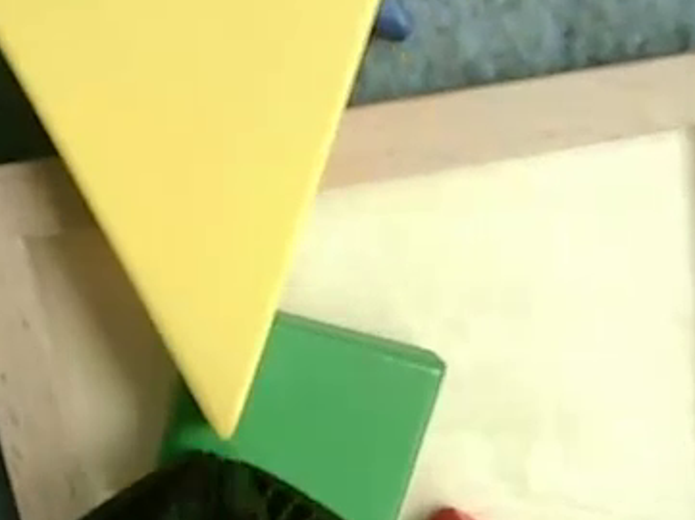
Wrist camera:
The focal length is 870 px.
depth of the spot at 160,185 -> The depth is 0.102 m.
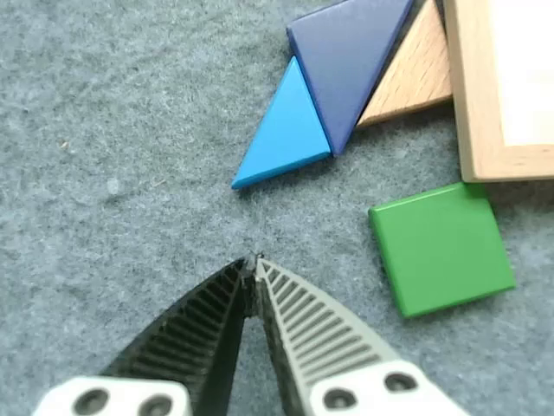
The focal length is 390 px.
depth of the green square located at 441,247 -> The depth is 0.118 m.
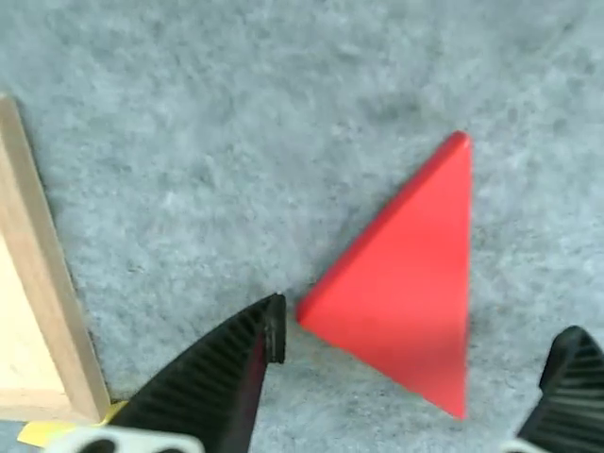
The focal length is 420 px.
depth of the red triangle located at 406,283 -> The depth is 0.123 m.
